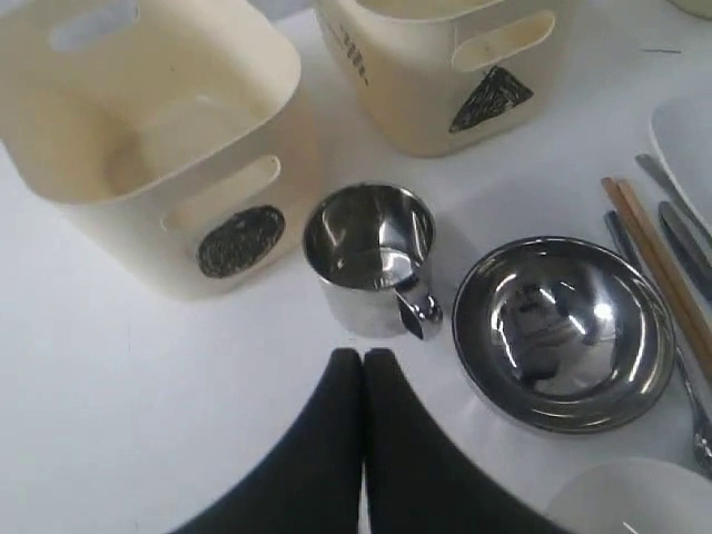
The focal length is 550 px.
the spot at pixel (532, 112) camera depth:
0.46m
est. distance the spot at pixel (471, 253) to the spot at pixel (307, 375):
0.15m
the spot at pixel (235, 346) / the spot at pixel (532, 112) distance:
0.31m
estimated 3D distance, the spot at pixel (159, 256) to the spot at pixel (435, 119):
0.22m
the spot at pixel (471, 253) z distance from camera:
0.42m
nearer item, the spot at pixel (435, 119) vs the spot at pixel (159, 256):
the spot at pixel (159, 256)
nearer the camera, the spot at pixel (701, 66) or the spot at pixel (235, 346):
the spot at pixel (235, 346)
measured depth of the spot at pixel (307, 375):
0.38m
